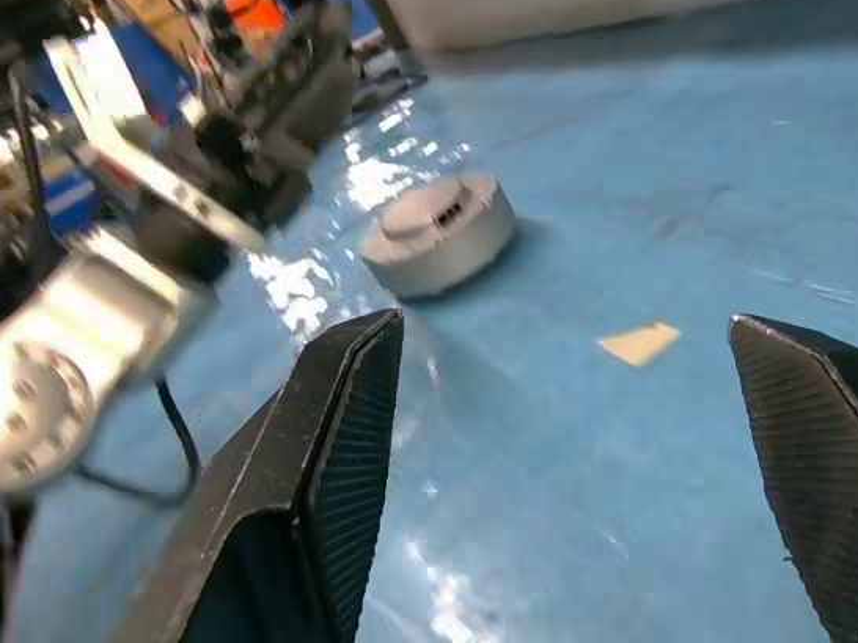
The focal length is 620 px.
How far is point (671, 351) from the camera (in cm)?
23.9
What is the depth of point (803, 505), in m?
0.079
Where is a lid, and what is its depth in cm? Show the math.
Position in the image: (428, 214)
Edges: (369, 270), (508, 200)
Span in pixels = √((508 - 369)² + (270 - 200)²) = 156 px
Actual span ≈ 9.2 cm
Depth = focal length × actual span / span in pixels = 620 × 9.2 / 156 = 36.6 cm
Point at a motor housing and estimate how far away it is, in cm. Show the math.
Position in the image: (447, 258)
Edges: (369, 269), (508, 200)
Span in pixels = √((508 - 369)² + (269 - 200)²) = 155 px
Actual span ≈ 9.2 cm
Depth = focal length × actual span / span in pixels = 620 × 9.2 / 155 = 36.8 cm
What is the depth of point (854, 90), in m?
0.351
